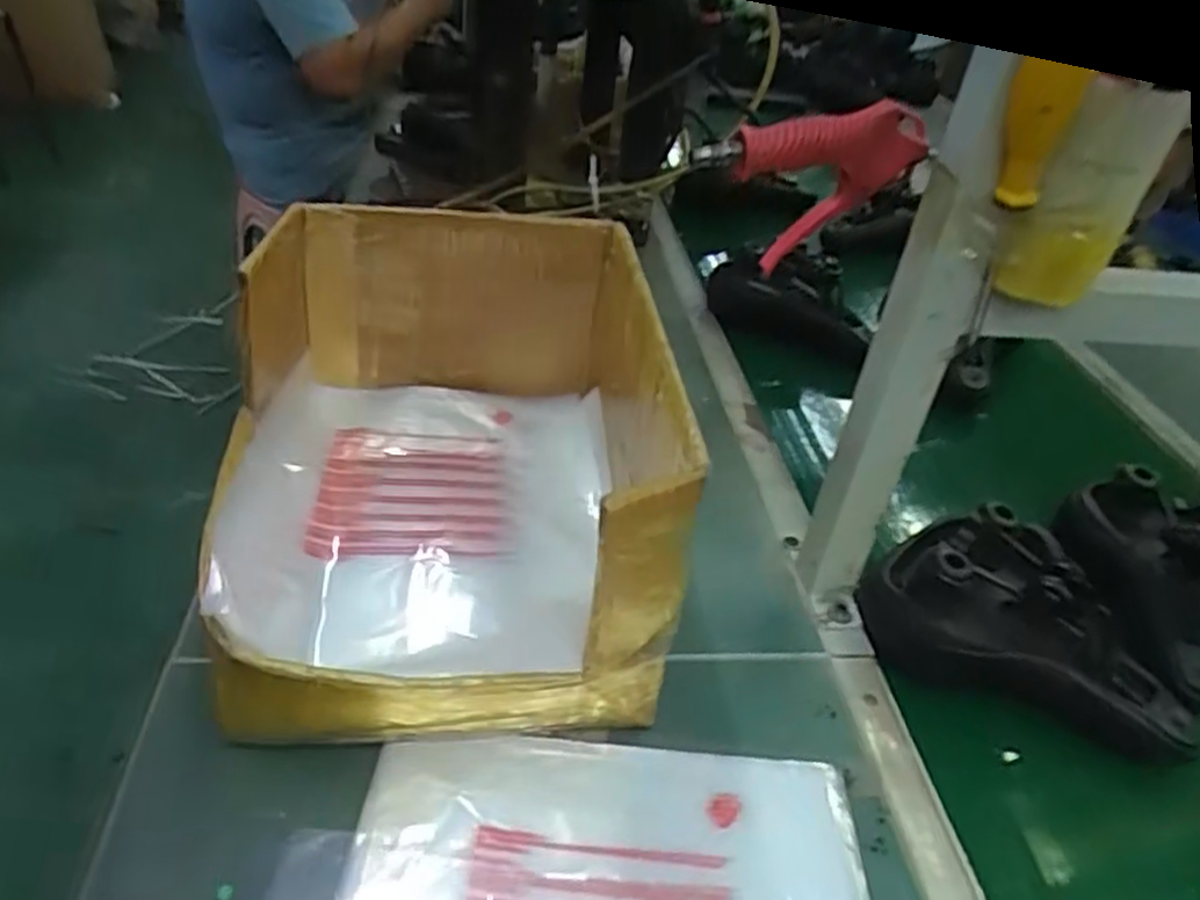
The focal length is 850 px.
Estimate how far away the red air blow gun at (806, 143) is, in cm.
53.1
